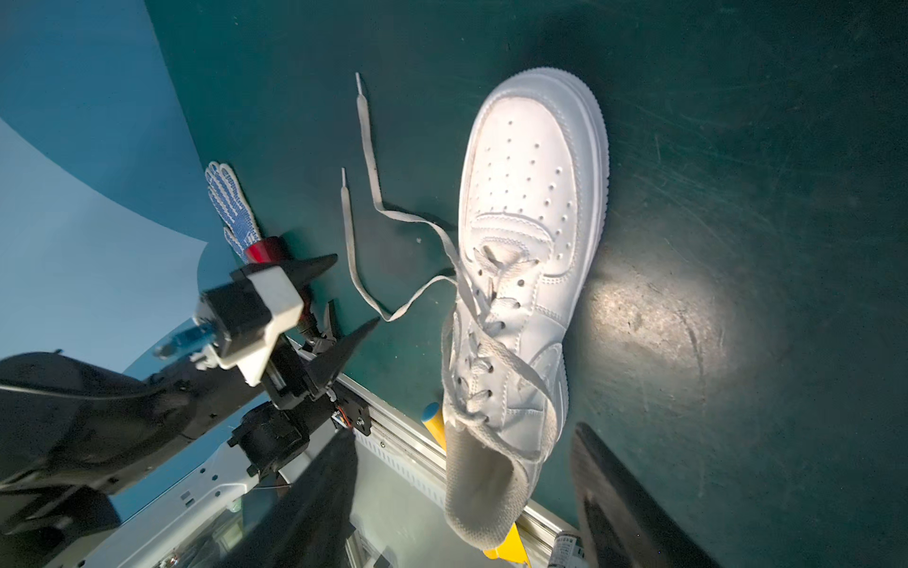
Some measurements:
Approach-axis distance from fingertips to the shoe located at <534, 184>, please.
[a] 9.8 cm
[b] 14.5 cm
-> a
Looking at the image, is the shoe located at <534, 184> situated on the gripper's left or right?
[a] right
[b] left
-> a
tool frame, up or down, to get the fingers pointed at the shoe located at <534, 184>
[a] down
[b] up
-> b
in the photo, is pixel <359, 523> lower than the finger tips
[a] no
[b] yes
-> b
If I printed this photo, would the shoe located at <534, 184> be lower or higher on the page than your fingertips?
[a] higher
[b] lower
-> a
